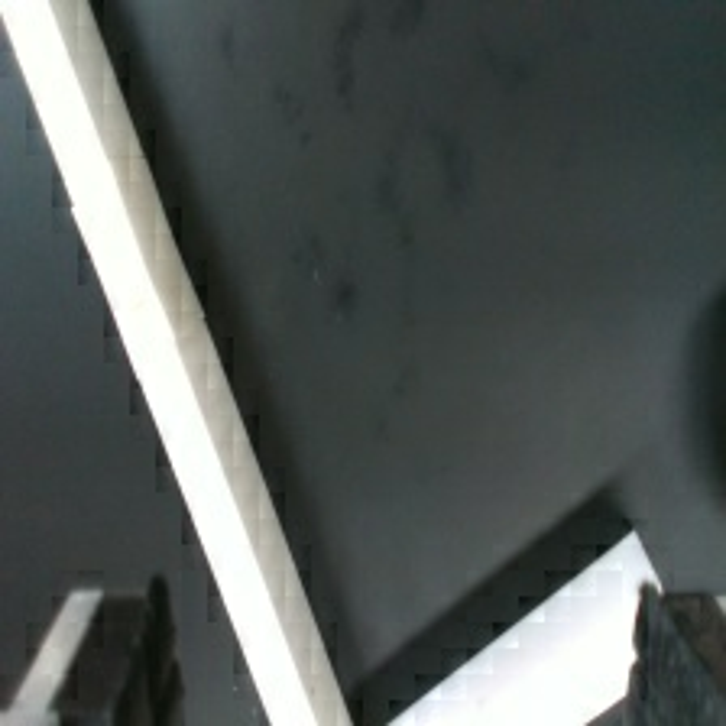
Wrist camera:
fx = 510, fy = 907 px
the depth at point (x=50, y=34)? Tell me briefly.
It's about 21.4 centimeters away.
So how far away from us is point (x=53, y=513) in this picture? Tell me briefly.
28.2 centimeters.
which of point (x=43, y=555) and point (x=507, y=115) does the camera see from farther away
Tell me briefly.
Point (x=43, y=555) sits farther back.
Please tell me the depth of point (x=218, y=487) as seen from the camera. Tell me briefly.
It's roughly 23.1 centimeters from the lens.
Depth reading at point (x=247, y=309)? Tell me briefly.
Somewhere near 25.1 centimeters.
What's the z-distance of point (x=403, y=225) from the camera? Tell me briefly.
About 23.5 centimeters from the camera.
